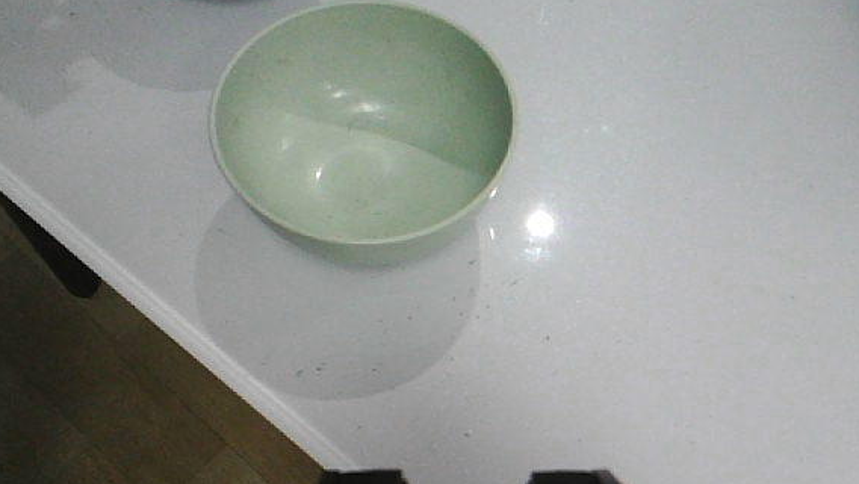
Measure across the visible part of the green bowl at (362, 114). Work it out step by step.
True span ≈ 12.9 cm
Edges: (210, 122), (513, 122)
Apparent span = 513 - 210 = 303 px
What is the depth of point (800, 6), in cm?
45.5
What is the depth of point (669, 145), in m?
0.405
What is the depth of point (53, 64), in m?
0.402
